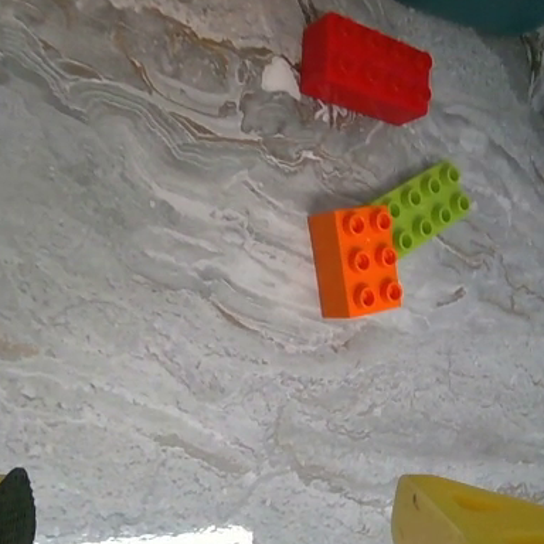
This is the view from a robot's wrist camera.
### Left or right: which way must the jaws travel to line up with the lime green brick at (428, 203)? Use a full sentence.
To line up with the lime green brick at (428, 203), the gripper must shift right.

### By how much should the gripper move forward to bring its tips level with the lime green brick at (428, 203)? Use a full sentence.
Depth-wise, along the approach, the lime green brick at (428, 203) lies in front of the fingers by 205 mm.

